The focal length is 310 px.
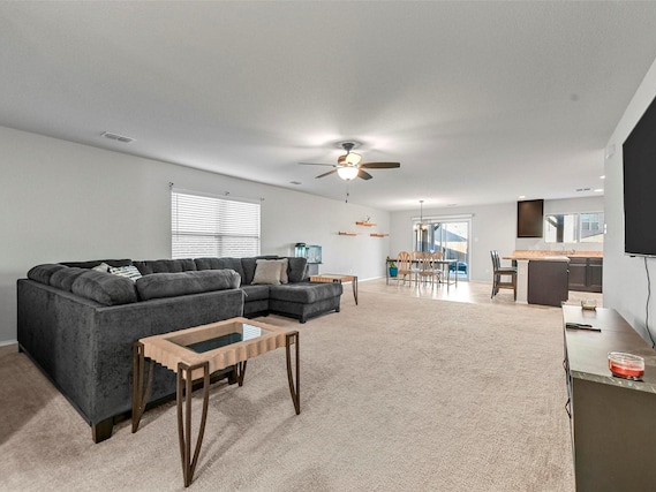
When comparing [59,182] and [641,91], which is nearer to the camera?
[641,91]

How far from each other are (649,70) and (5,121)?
573 centimetres

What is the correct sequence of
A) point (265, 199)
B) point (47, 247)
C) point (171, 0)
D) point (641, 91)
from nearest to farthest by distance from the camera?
point (171, 0) → point (641, 91) → point (47, 247) → point (265, 199)

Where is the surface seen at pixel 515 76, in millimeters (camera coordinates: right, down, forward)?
(1403, -1265, 2274)

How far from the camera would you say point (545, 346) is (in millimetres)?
3343

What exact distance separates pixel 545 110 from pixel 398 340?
275cm

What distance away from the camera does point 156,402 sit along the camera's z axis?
6.62ft

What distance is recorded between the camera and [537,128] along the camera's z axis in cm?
326

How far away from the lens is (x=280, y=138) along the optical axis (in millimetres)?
3638

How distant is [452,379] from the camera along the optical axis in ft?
8.26

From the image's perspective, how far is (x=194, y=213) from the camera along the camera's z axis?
519cm

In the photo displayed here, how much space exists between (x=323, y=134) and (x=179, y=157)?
233 centimetres

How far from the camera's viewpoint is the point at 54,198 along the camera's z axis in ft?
12.2

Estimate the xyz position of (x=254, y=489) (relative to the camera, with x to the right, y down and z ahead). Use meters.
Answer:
(-0.33, 1.08, 1.36)

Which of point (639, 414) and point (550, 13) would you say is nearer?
point (639, 414)

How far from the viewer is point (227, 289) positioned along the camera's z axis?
2431 millimetres

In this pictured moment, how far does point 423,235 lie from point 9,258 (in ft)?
31.8

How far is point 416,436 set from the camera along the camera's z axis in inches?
69.3

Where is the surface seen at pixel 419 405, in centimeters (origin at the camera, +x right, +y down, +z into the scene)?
(63, 110, 211)

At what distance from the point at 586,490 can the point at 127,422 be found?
7.73 ft

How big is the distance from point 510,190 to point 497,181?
1.24 m

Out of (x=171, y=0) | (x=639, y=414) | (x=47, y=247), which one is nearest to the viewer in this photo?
(x=639, y=414)

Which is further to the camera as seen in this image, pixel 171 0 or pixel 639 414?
pixel 171 0
